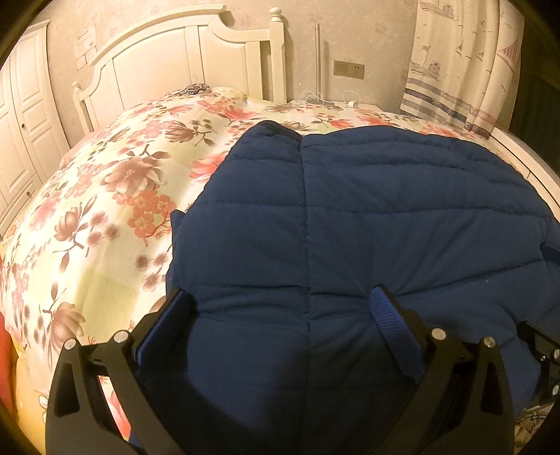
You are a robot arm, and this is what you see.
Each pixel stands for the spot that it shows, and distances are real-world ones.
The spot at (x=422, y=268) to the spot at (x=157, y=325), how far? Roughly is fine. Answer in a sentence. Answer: My estimate is 5 inches.
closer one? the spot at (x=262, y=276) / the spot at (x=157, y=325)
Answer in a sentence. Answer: The nearer one is the spot at (x=157, y=325).
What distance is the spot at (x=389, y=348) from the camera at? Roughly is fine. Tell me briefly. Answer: Depth: 3 inches.
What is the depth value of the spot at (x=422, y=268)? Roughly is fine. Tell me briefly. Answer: Looks like 4 inches.
